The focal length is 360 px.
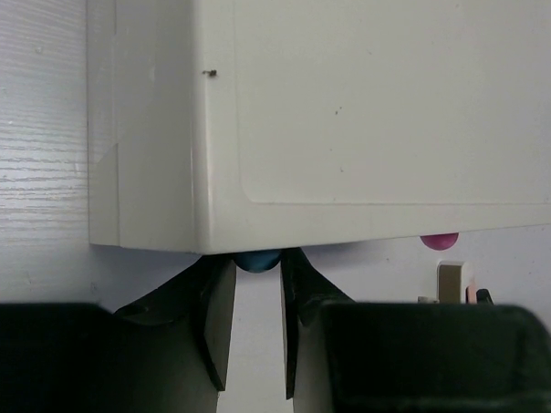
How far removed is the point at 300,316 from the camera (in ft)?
0.23

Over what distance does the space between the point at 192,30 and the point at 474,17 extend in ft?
0.43

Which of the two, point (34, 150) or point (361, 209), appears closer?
point (361, 209)

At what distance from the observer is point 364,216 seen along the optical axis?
0.10m

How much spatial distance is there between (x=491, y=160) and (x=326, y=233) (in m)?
0.10

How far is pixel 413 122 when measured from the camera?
11.6 cm

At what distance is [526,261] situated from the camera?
20.75 inches

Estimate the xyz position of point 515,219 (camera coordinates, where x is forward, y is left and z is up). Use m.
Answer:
(0.153, -0.103, -0.005)

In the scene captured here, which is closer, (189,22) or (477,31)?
(189,22)

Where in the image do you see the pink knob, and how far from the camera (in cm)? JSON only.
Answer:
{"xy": [441, 242], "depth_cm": 18.4}

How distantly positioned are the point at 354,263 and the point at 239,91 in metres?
0.27

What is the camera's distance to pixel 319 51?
94 millimetres

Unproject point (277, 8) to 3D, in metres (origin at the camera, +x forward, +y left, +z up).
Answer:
(0.087, -0.001, 0.048)

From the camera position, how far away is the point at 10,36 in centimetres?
18.8

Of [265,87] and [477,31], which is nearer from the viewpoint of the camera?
[265,87]

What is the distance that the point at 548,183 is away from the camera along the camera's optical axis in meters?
0.18

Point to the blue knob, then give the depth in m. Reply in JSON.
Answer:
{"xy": [257, 261], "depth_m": 0.123}

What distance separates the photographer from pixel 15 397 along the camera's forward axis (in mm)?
29
